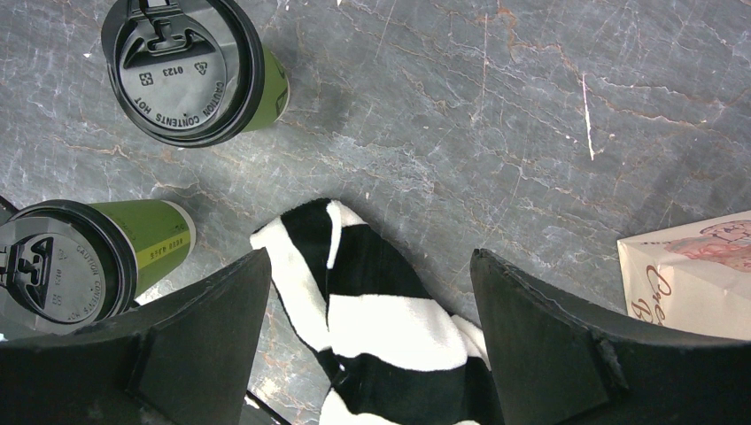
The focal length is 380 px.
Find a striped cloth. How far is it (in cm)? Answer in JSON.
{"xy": [399, 353], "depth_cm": 30.2}
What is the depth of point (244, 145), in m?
0.33
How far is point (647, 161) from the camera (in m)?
0.31
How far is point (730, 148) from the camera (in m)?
0.30
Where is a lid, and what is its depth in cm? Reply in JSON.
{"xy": [183, 50], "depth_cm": 20.3}
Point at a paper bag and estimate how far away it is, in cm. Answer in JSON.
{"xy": [684, 261], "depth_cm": 25.6}
